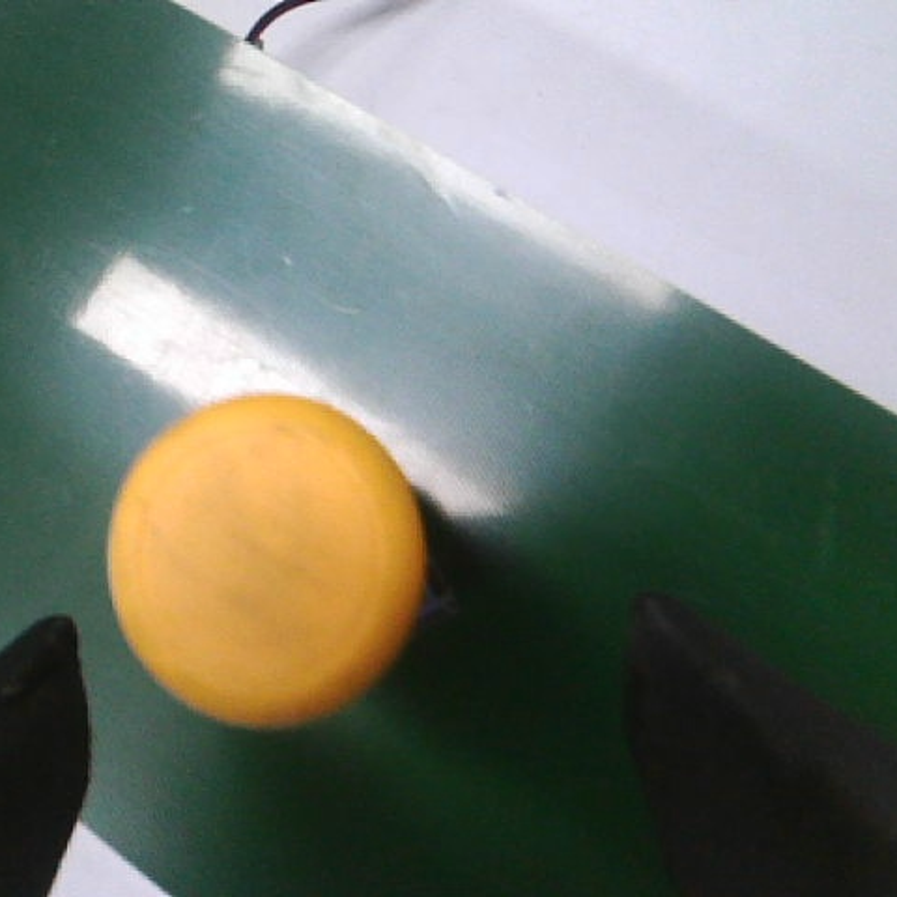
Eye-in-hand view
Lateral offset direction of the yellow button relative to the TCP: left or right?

Left

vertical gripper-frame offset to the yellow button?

2.0 cm up

